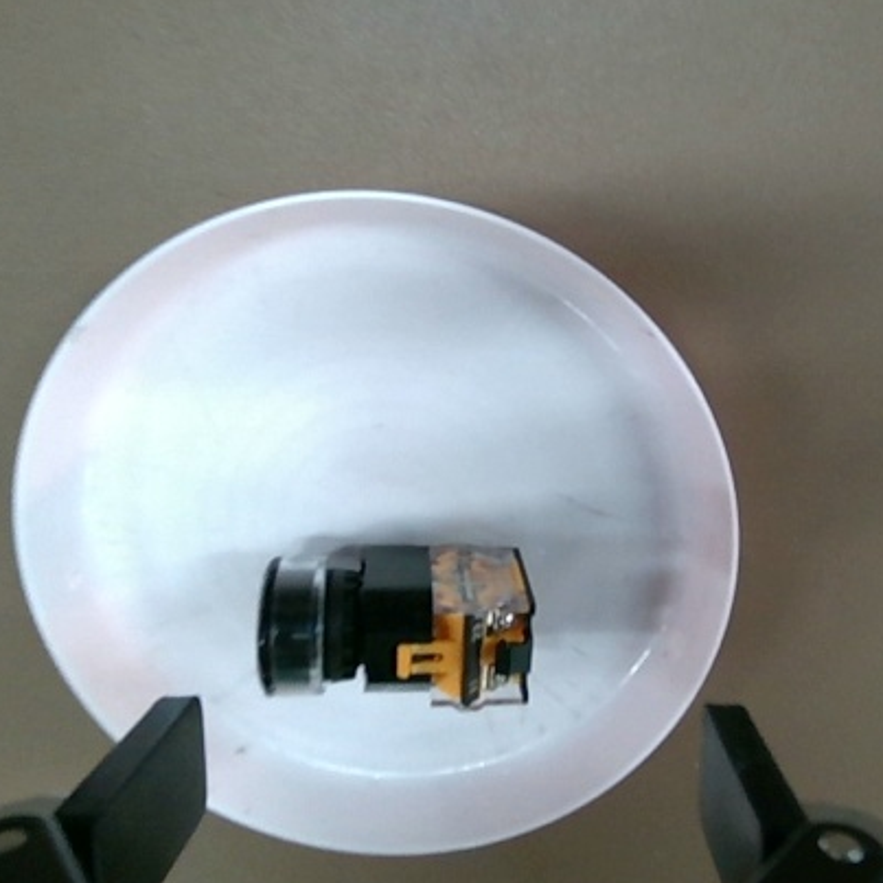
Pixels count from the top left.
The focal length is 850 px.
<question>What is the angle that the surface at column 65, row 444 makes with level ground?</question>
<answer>54 deg</answer>
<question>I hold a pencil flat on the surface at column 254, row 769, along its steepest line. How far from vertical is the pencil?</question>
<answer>50 deg</answer>
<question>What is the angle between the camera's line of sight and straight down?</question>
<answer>19 deg</answer>
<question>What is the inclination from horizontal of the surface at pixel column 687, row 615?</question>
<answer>51 deg</answer>
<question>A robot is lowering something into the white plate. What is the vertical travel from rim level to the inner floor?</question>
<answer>2 cm</answer>
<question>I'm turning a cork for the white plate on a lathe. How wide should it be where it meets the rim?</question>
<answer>18 cm</answer>
